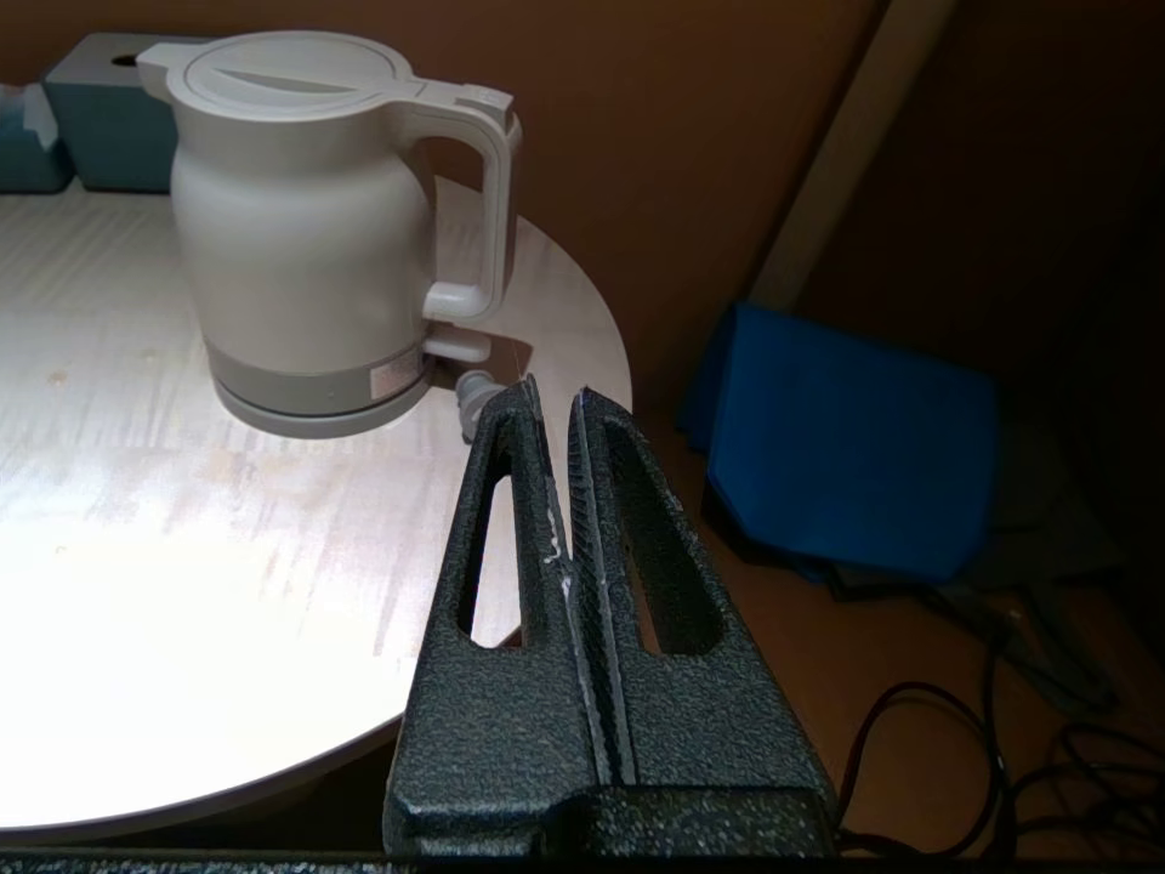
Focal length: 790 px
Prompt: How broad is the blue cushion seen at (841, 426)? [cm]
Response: approximately 31.2cm

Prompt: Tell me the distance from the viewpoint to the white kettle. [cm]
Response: approximately 33.9cm

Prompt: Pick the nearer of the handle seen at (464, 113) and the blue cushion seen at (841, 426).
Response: the handle

